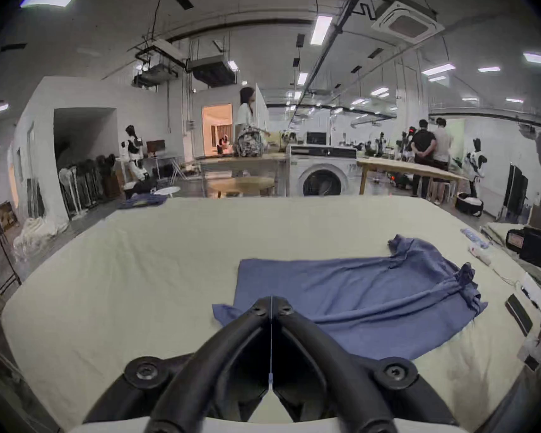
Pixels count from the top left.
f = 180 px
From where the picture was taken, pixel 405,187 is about 3.48 meters away.
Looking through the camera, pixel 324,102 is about 7.10 meters away.
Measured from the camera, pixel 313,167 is 1.44 meters away.
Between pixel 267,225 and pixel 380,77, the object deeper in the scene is pixel 380,77.
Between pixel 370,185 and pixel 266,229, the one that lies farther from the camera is pixel 370,185.
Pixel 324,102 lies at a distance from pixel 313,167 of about 7.80 meters.
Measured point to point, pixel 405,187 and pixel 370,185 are 0.91 meters apart.
